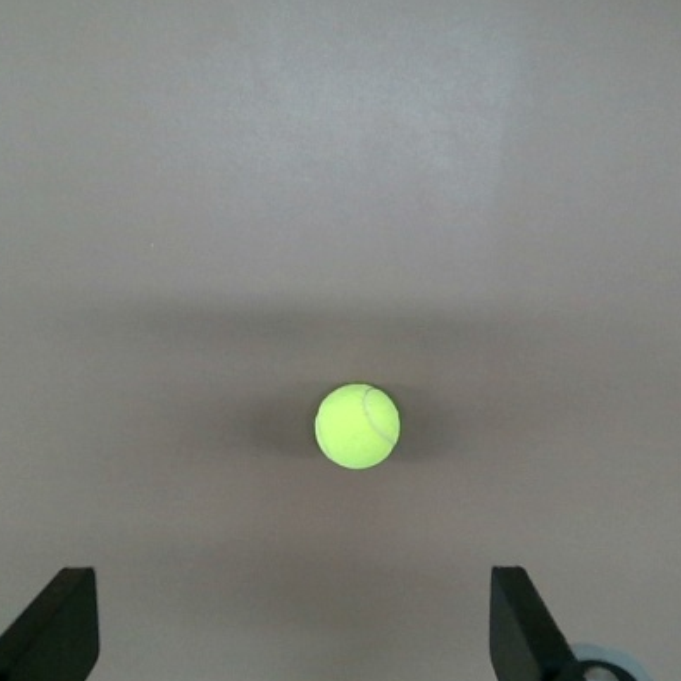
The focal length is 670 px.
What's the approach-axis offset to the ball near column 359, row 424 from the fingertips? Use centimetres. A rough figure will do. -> 31
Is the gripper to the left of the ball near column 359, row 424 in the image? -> Yes
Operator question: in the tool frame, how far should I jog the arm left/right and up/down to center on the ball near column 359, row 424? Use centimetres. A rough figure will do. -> right 2, then down 3
